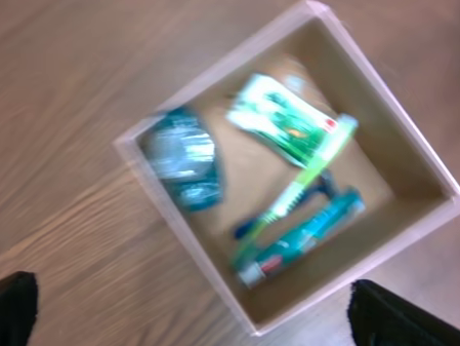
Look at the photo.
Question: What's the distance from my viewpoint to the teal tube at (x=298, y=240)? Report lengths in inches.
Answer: 12.9 inches

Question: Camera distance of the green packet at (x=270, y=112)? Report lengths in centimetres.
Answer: 32.4 centimetres

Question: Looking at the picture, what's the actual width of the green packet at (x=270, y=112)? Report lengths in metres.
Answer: 0.054 metres

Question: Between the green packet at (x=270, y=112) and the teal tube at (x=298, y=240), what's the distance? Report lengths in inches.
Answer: 5.1 inches

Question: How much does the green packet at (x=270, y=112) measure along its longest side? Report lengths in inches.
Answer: 3.7 inches

